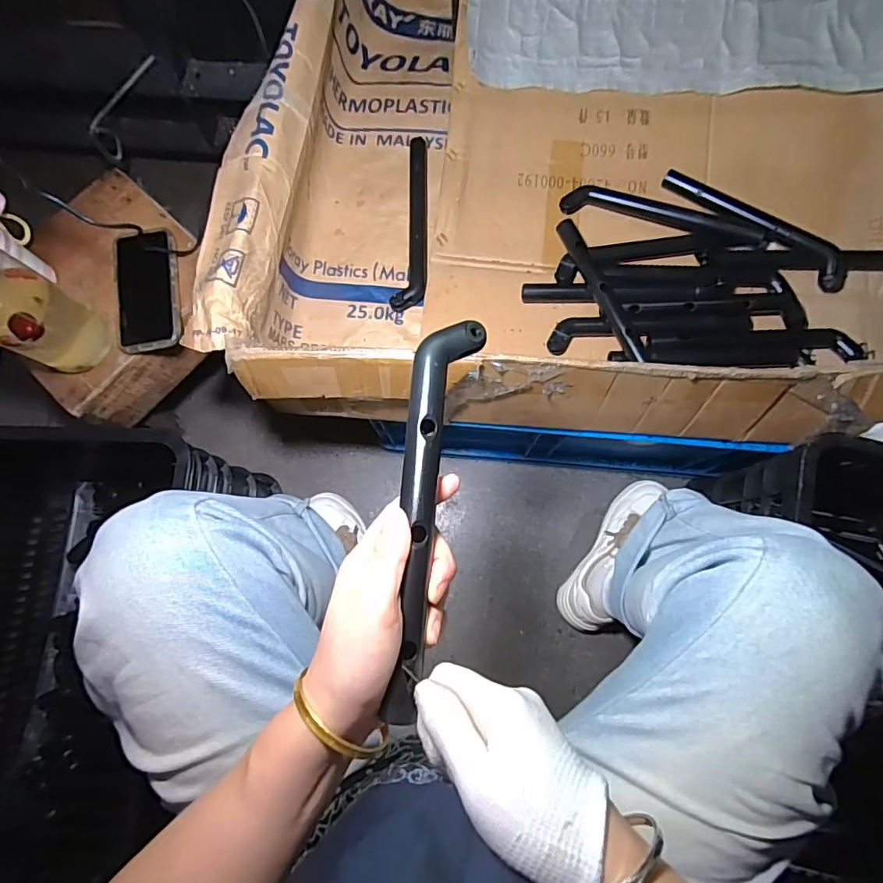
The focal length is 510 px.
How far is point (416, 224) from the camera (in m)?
0.681
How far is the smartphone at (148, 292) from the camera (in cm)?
66.2
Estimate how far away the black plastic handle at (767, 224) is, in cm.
64.6
